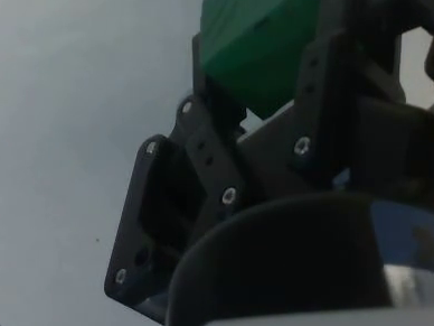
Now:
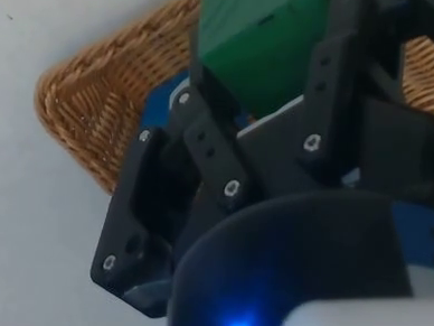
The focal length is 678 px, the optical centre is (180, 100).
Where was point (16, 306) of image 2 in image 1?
out of view
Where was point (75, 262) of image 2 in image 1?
out of view
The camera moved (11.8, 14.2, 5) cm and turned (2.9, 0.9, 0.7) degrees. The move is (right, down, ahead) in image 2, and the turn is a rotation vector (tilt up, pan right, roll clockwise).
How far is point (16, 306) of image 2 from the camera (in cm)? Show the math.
Match in image 1: out of view, so can't triangulate
Depth ≈ 66.2 cm
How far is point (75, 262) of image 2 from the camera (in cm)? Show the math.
Match in image 1: out of view, so can't triangulate
Depth ≈ 61.1 cm
